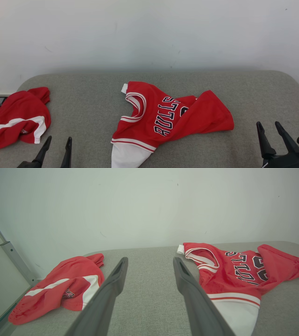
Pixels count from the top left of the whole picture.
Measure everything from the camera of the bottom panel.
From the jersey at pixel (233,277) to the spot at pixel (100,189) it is 588 millimeters.
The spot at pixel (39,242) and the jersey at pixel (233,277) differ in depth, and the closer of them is the jersey at pixel (233,277).
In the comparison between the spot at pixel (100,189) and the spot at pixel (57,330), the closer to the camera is the spot at pixel (57,330).
